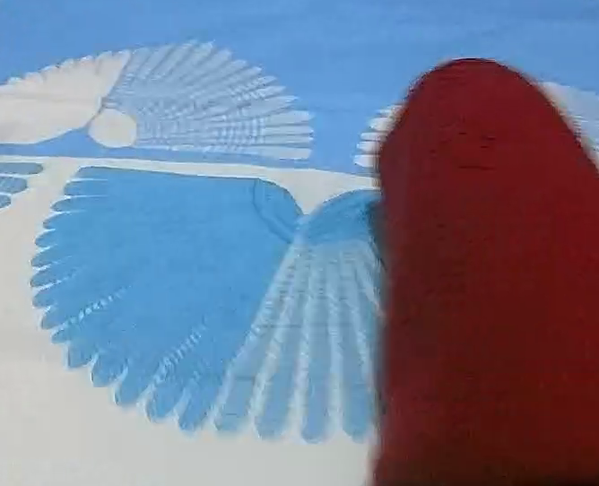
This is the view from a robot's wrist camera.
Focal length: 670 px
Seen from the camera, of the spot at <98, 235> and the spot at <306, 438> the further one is the spot at <98, 235>.
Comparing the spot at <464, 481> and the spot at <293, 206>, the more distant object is the spot at <293, 206>.
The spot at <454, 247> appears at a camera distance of 0.208 metres.
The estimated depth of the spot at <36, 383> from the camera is 0.243 metres.
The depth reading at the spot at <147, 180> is 0.344 metres.
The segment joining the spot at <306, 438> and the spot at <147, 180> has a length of 0.178 metres.
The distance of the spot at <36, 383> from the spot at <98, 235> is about 0.089 metres.
